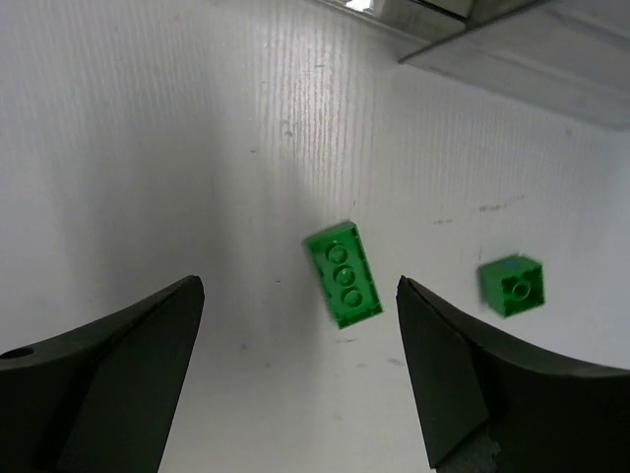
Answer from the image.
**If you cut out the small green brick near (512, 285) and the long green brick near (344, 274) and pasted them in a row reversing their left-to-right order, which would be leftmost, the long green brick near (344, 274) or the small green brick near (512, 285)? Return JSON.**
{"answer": "the small green brick"}

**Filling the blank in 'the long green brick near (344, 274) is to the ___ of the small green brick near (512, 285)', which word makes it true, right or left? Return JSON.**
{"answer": "left"}

